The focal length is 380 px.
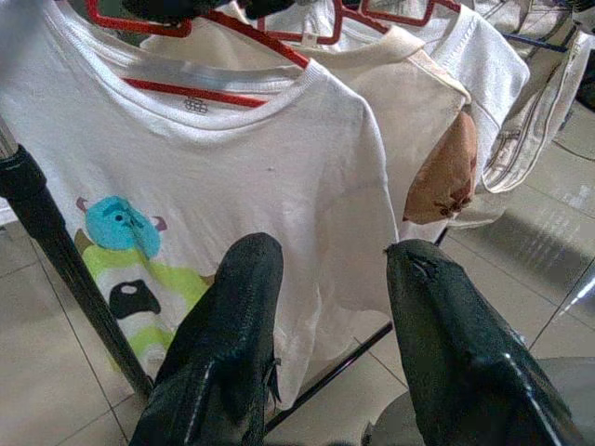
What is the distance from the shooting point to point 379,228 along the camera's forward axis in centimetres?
32.7

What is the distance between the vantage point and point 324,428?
807 millimetres

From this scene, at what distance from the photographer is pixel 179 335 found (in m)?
0.071

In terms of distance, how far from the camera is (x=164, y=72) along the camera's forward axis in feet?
0.959

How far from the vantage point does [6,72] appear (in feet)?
0.936

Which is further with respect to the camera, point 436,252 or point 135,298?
point 135,298

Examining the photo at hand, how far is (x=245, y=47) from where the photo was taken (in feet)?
1.049

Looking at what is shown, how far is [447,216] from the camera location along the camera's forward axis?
400 mm

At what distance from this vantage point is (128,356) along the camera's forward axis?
19.79 inches

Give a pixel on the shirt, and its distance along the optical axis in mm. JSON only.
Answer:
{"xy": [233, 177], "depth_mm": 338}

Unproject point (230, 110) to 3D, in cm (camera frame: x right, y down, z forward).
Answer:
(-5.5, -9.2, 29.8)

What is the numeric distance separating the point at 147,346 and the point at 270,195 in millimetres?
320

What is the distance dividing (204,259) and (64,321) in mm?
691

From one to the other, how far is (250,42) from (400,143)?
0.187 m

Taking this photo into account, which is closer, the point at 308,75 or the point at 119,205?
the point at 308,75

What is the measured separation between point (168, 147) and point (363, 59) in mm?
189

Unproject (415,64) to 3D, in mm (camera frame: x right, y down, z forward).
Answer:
(105, -146, 338)

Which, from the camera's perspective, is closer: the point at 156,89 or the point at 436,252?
the point at 436,252
